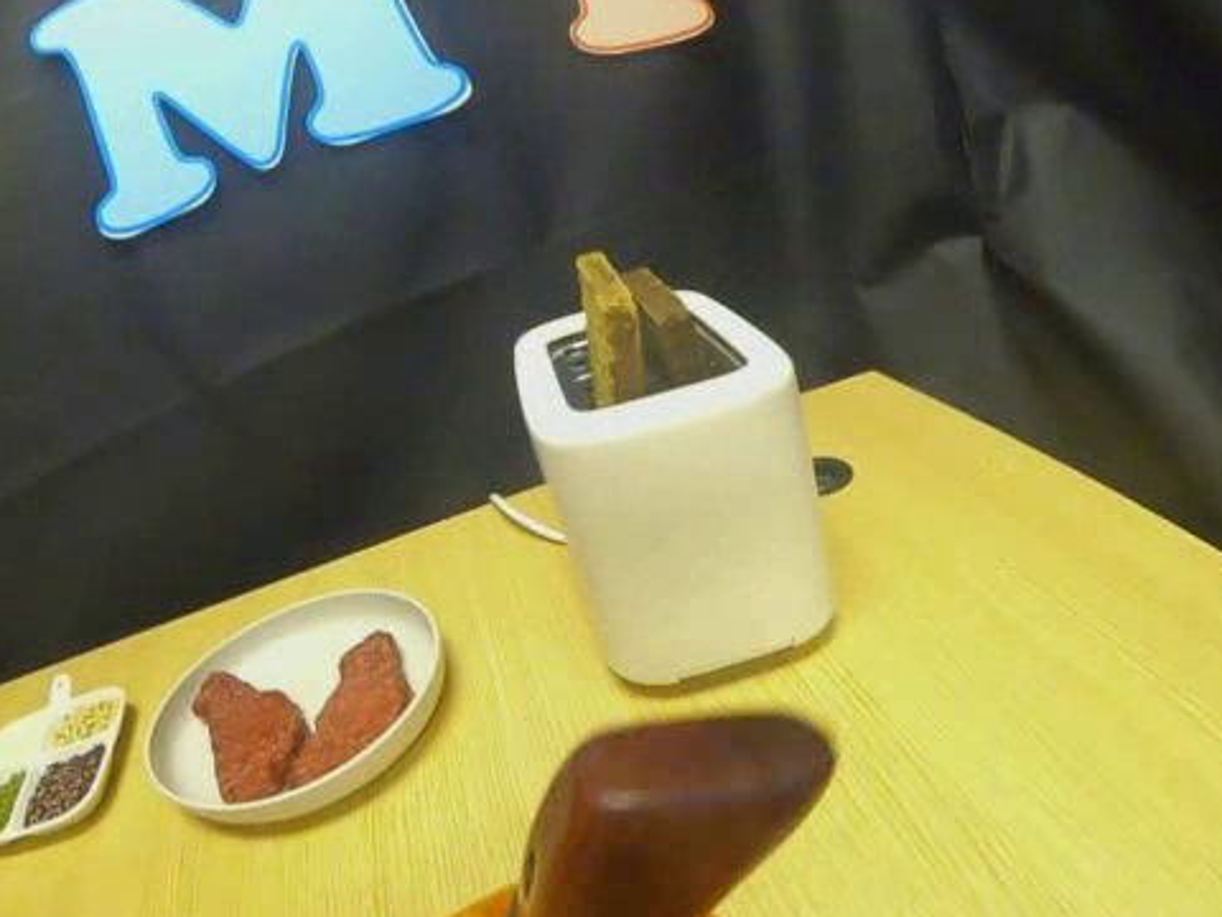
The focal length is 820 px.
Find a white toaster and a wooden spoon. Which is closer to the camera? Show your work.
White toaster: at (683, 487), depth ≈ 33.8 cm
Wooden spoon: at (653, 844), depth ≈ 7.6 cm
Compare the depths: 7.6 < 33.8
Closer: wooden spoon
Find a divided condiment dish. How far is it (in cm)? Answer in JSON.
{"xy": [42, 767], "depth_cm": 46.9}
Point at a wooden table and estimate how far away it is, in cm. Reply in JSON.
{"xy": [1179, 793], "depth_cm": 24.3}
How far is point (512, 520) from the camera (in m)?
0.636
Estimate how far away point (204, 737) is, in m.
0.460
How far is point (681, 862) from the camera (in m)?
0.078
